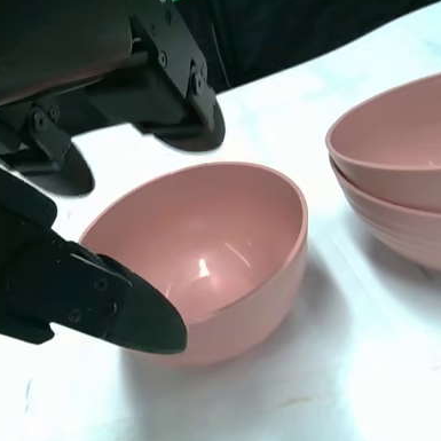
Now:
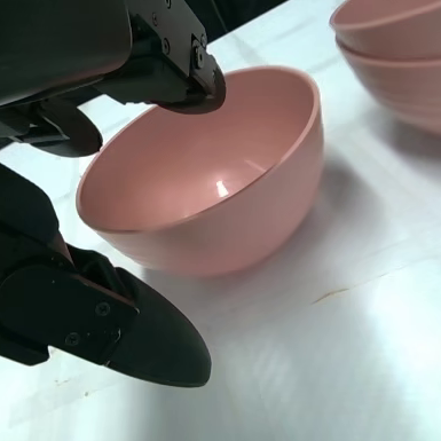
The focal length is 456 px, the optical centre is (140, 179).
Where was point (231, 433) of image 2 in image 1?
out of view
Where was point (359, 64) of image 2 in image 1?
[348, 188]
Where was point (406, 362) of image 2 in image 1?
out of view
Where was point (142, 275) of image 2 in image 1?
hidden
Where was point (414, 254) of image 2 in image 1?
[374, 375]
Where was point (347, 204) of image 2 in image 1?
[320, 308]
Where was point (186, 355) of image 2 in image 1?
on the gripper
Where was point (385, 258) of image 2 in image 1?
[348, 373]
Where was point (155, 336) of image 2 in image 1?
on the gripper
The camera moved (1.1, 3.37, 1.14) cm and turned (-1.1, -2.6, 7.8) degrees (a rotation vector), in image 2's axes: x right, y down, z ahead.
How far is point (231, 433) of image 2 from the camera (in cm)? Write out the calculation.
In image 1: out of view, so can't triangulate
Depth ≈ 15.1 cm
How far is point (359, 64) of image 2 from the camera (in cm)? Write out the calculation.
In image 1: (348, 188)
Lens distortion: small
With the camera's turn undone = (348, 188) rotated by (1.1, 2.6, -7.8) degrees = (372, 149)
Parallax in y = 149 - 64 = 85 px
Pixels from centre = 149 - 179 = -30 px
Depth = (focal length · move down - pixels from centre · move ahead) / parallax = (456 · 3.37 - (-30) · 1.14) / 85 = (1536.72 - (-34.2)) / 85 = 1570.92 / 85 = 18.5 cm
